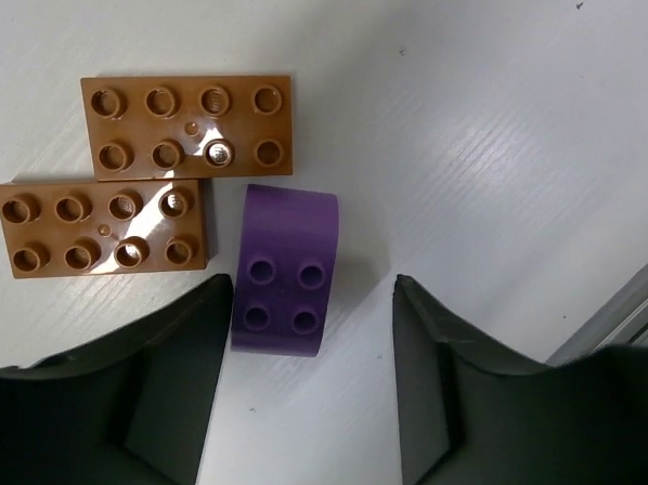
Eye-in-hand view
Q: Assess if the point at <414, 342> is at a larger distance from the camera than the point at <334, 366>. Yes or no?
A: No
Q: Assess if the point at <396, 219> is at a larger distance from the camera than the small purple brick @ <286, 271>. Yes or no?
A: Yes
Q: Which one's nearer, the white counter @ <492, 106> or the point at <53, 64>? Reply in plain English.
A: From the camera's viewpoint, the closer of the white counter @ <492, 106> and the point at <53, 64> is the point at <53, 64>.
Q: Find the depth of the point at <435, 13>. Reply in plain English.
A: Along the camera's viewing axis, the point at <435, 13> is 5.5 inches out.
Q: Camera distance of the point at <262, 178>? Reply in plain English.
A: The depth of the point at <262, 178> is 5.7 inches.
